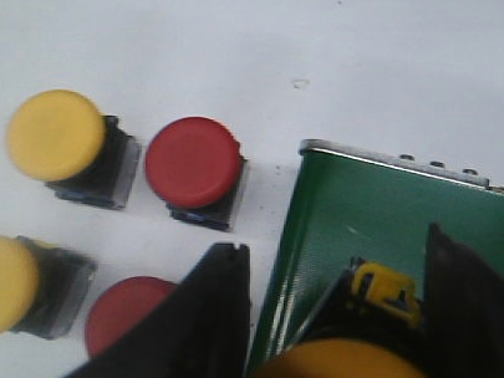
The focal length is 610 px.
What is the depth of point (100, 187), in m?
0.286
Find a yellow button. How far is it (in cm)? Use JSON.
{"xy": [56, 128], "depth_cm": 25.2}
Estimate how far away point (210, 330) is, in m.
0.083
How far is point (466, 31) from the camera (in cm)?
35.3
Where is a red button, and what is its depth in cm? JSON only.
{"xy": [192, 162], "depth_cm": 25.0}
